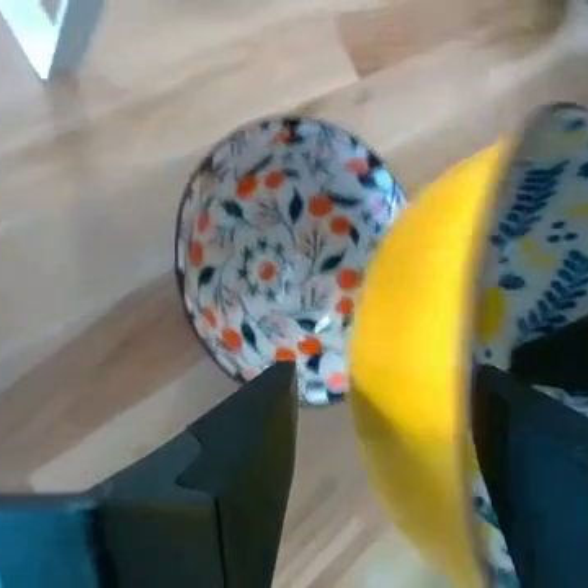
Compared with the jaws, the red-flowered mini bowl at (293, 201) is off to the left.
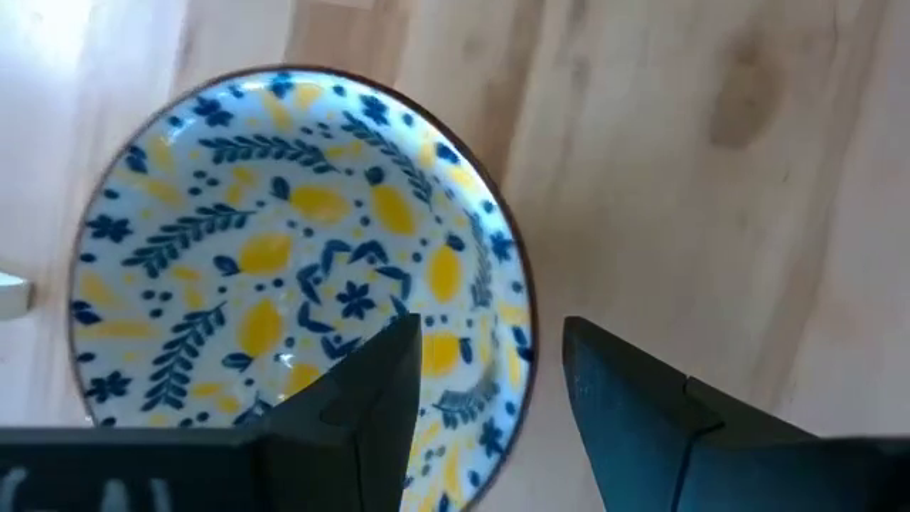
Compared with the jaws, the bowl at (295, 219) is off to the left.
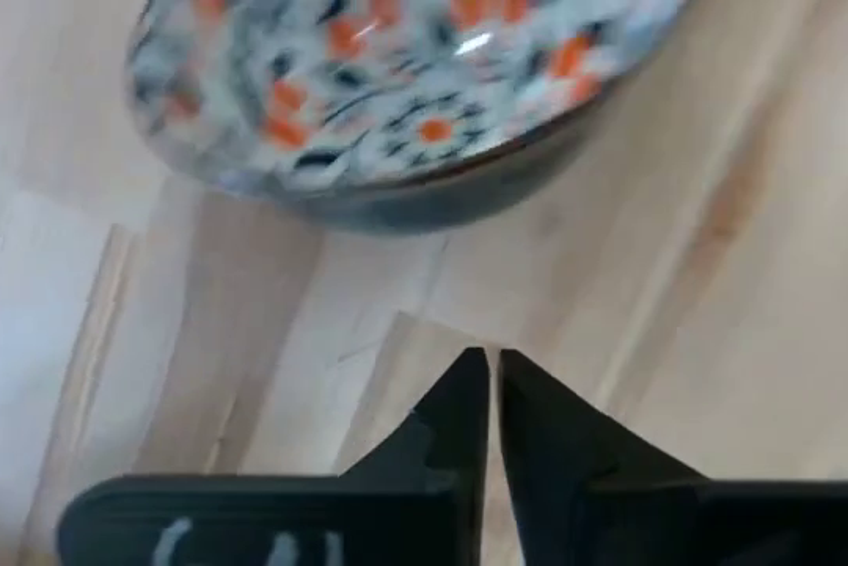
Compared with the jaws, the bowl at (327, 73) is off to the left.
